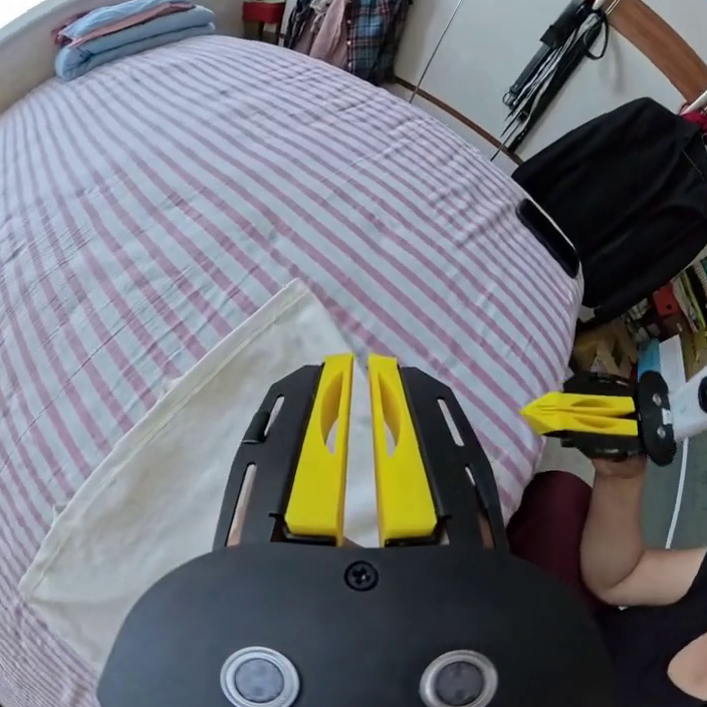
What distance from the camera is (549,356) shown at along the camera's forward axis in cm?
52.2

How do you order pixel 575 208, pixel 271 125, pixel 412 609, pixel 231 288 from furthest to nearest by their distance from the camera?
pixel 575 208, pixel 271 125, pixel 231 288, pixel 412 609

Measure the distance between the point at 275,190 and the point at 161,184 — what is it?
0.244 metres

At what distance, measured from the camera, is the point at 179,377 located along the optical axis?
0.347 meters

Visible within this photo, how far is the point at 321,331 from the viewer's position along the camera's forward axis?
0.403 meters

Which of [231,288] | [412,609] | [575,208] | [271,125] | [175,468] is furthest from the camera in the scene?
[575,208]

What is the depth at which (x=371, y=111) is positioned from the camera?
660mm

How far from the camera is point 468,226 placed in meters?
0.567

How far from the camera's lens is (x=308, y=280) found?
17.39 inches

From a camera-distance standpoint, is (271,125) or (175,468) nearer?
(175,468)

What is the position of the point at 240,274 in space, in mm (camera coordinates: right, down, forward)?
(-178, -124, 415)

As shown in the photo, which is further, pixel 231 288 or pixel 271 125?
pixel 271 125

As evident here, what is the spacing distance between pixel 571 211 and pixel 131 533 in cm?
192.7

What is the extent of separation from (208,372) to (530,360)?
1.859ft

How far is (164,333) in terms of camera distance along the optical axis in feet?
1.176

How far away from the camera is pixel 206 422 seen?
1.055ft

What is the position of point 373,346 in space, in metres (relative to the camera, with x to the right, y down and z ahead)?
(0.031, -0.010, 0.438)

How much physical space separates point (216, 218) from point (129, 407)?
344 mm

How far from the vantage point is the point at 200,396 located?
1.062ft

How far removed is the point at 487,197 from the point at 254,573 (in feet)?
2.755

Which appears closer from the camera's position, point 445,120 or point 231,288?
point 231,288

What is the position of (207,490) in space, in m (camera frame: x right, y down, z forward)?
(-0.182, 0.170, 0.299)

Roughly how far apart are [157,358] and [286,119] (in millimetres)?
674
